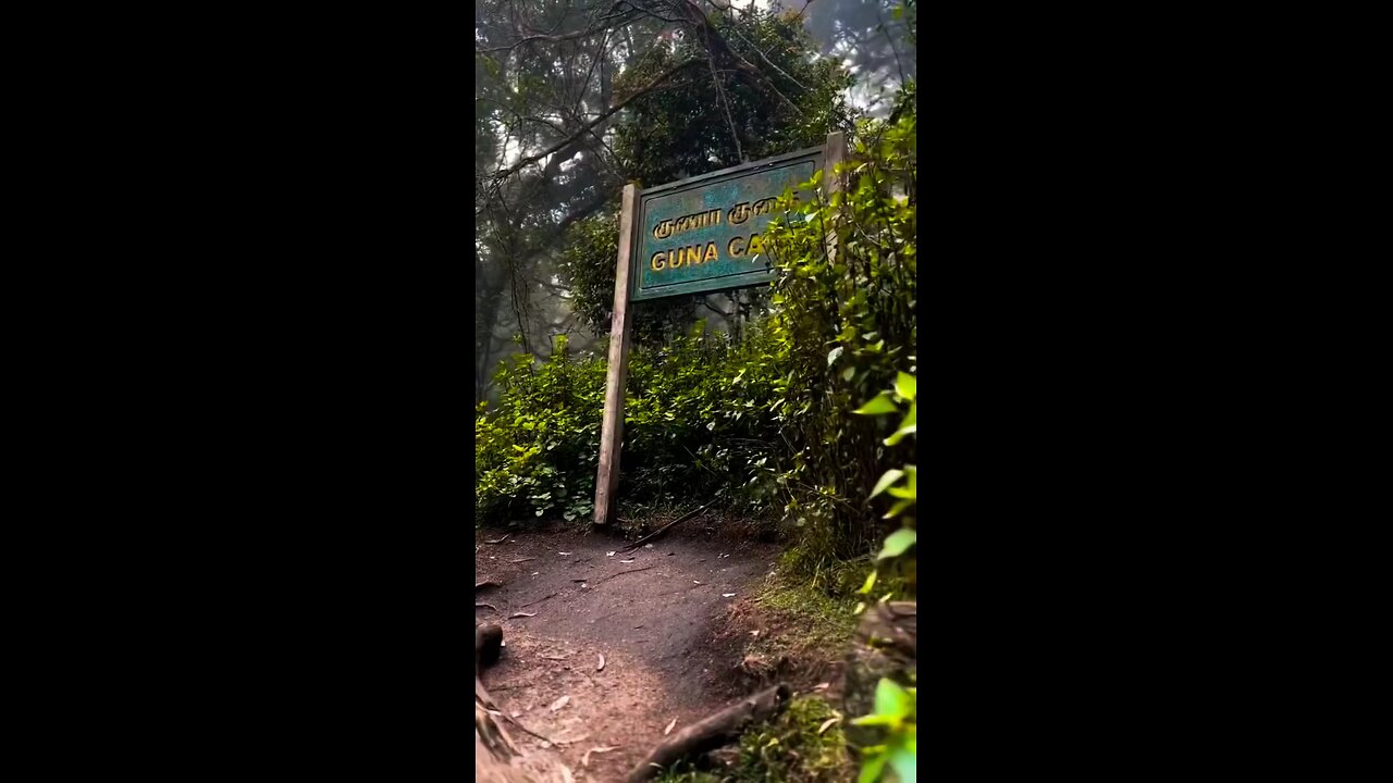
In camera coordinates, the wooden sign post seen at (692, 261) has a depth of 494.2 centimetres.
